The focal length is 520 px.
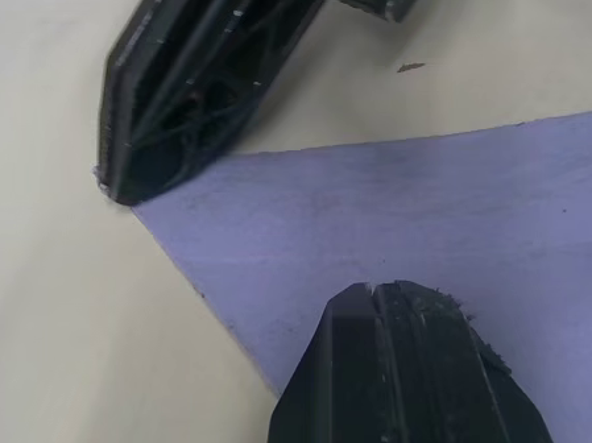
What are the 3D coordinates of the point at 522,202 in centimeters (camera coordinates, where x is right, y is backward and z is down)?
(4.7, -10.3, -0.4)

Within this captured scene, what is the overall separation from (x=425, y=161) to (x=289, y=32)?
3.9cm

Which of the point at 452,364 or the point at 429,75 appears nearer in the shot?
the point at 452,364

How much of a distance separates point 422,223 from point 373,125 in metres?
0.028

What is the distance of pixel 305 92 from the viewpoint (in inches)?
5.07

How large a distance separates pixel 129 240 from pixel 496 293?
7.8cm

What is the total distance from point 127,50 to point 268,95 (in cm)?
3.7

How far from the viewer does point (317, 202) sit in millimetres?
114

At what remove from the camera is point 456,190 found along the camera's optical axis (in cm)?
10.9

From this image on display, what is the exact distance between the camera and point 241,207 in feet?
0.384

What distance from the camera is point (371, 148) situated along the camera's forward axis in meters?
0.118

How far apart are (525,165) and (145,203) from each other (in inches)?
3.30

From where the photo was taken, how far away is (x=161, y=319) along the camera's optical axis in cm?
10.5

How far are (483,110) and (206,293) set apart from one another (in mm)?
74

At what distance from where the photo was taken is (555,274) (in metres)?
0.093

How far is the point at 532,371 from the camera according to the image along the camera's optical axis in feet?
0.273

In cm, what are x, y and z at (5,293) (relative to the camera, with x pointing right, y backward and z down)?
(-6.2, -11.5, 1.5)

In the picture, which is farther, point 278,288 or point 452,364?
point 278,288

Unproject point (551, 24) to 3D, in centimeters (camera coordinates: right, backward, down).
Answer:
(6.3, -12.5, -4.9)

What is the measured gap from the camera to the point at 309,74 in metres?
0.131

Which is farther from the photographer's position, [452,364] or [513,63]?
[513,63]
